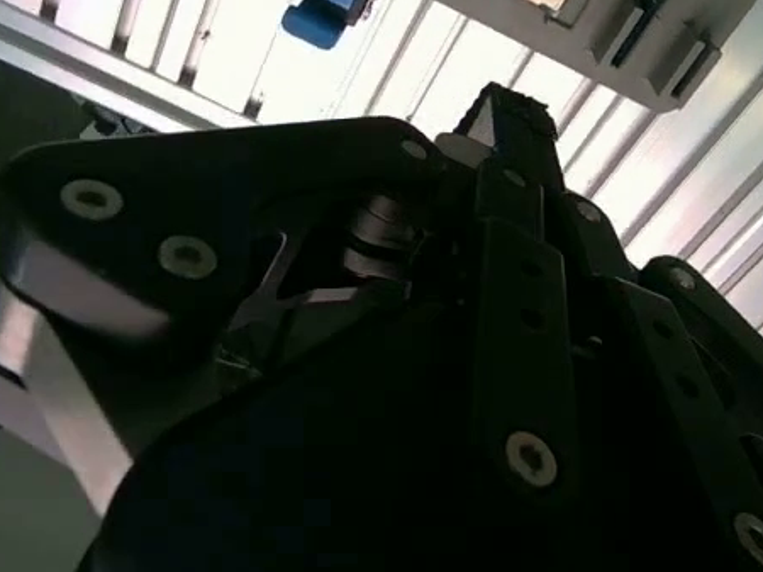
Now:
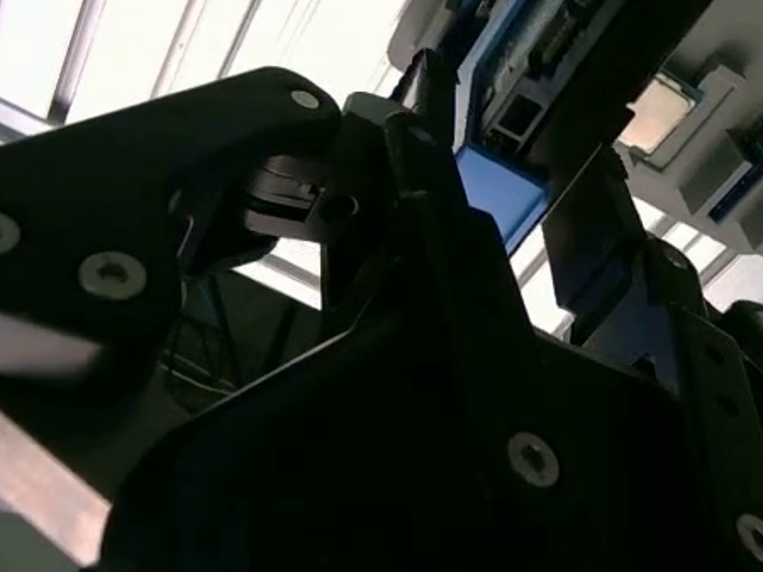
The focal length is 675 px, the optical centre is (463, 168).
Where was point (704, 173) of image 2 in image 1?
[610, 30]
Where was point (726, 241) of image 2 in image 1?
[640, 100]
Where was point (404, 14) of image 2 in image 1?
out of view
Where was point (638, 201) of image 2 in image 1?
[559, 66]
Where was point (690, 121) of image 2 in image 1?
out of view
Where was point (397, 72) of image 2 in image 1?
out of view
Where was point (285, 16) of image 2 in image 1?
out of view
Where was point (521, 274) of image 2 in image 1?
hidden
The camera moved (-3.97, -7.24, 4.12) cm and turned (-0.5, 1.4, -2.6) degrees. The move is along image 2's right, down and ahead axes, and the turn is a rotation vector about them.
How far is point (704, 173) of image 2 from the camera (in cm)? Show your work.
In image 1: (610, 30)
Lens distortion: small
With the camera's turn undone = (610, 30) rotated by (0.5, -1.4, 2.6) degrees = (599, 31)
Disparity in y = 31 − 173 = -142 px
Pixels from centre = 31 − 168 = -137 px
Depth = (focal length × move down − pixels from centre × move ahead) / disparity = (675 × (-7.24) − (-137) × 4.12) / (-142) = (-4887 − (-564.44)) / (-142) = -4322.56 / (-142) = 30.4 cm
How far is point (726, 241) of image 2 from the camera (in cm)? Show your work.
In image 1: (640, 100)
Lens distortion: small
With the camera's turn undone = (640, 100) rotated by (0.5, -1.4, 2.6) degrees = (626, 102)
Disparity in y = 102 − 241 = -139 px
Pixels from centre = 102 − 168 = -66 px
Depth = (focal length × move down − pixels from centre × move ahead) / disparity = (675 × (-7.24) − (-66) × 4.12) / (-139) = (-4887 − (-271.92)) / (-139) = -4615.08 / (-139) = 33.2 cm
